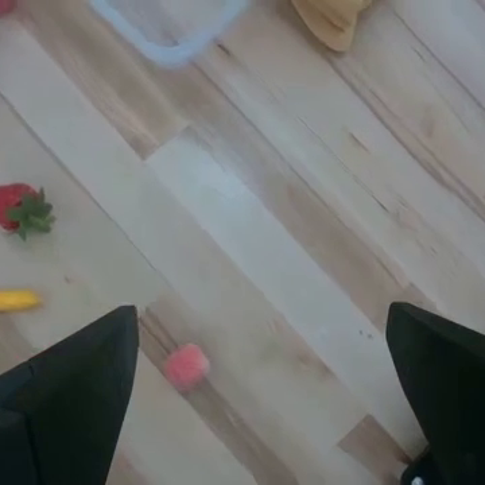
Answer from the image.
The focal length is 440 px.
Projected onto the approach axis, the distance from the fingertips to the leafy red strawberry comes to 6.7 in.
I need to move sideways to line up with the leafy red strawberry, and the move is 5.4 in to the left.
